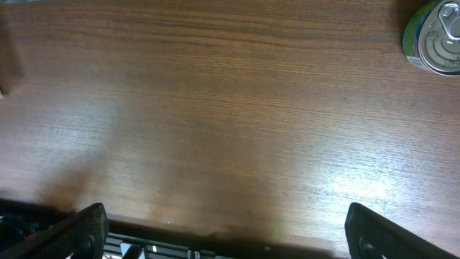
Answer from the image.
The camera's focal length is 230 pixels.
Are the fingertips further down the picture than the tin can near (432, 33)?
Yes

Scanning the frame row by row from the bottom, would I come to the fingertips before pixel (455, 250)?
No

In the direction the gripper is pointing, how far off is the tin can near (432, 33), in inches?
~6.2 in

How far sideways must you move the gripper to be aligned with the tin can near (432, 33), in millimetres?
Right by 186 mm

